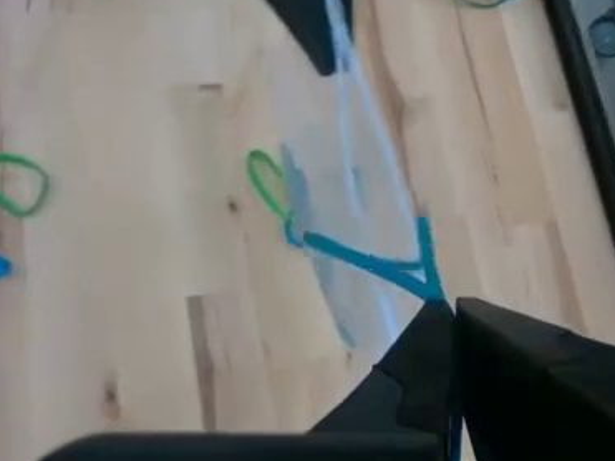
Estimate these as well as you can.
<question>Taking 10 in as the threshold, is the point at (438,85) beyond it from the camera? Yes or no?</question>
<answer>Yes</answer>
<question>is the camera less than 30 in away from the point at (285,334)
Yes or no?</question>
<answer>Yes</answer>
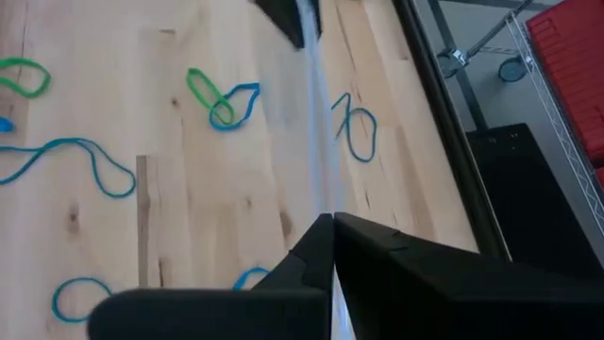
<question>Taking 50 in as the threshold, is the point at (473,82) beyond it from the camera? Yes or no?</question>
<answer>Yes</answer>
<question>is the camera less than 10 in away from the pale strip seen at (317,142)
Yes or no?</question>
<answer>No</answer>
